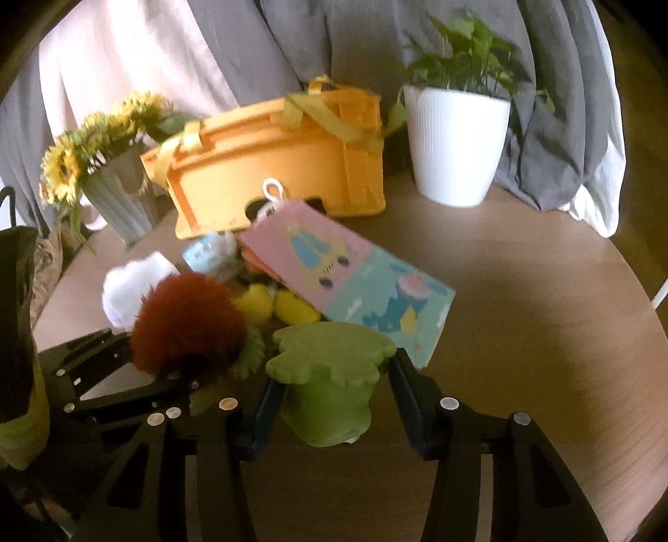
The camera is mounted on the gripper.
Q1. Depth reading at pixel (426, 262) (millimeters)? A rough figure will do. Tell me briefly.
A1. Around 239 millimetres.

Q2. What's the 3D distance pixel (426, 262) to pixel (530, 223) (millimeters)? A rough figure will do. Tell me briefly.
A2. Just about 191 millimetres.

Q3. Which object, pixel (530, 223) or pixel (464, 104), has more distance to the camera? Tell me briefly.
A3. Pixel (530, 223) is the farther one.

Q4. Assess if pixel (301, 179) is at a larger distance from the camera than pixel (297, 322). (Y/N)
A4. Y

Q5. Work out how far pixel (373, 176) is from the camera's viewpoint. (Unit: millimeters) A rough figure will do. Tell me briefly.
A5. Its depth is about 272 millimetres.

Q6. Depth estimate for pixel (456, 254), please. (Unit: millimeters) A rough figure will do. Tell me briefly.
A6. Approximately 243 millimetres.

